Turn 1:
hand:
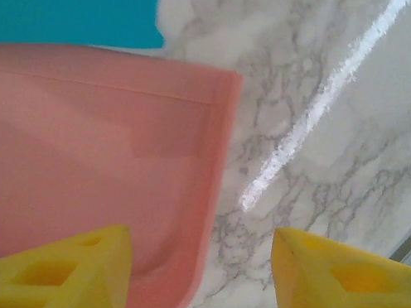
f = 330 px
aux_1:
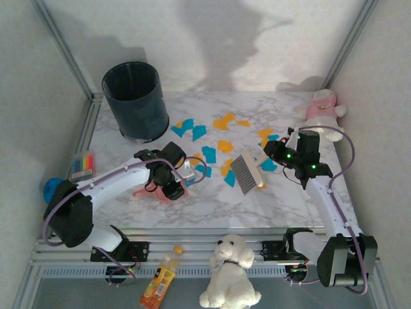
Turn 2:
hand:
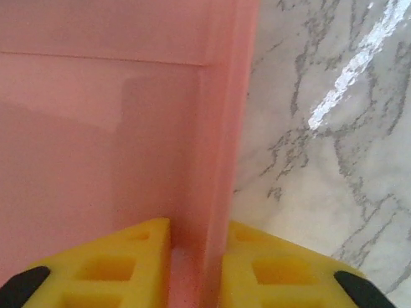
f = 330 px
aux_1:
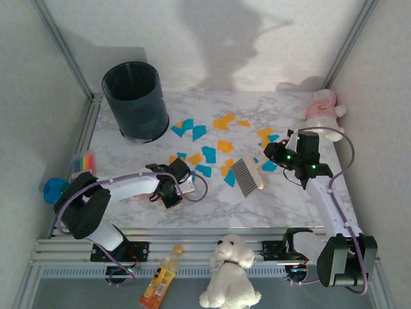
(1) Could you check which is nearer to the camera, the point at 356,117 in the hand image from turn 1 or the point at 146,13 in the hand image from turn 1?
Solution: The point at 146,13 in the hand image from turn 1.
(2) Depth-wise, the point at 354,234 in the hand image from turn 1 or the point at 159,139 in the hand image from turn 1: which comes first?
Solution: The point at 159,139 in the hand image from turn 1.
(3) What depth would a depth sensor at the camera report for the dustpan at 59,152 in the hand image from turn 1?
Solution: 15.3 centimetres.
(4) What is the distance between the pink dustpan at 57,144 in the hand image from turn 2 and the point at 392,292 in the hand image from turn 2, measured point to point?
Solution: 10.5 centimetres.
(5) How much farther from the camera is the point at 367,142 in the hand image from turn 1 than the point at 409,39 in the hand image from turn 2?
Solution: 9.0 centimetres.
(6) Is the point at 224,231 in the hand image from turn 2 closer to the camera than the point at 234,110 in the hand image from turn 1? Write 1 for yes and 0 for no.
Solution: 1
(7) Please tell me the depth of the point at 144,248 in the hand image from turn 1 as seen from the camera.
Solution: 17.1 centimetres.
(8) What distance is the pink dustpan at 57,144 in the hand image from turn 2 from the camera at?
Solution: 8.3 centimetres.
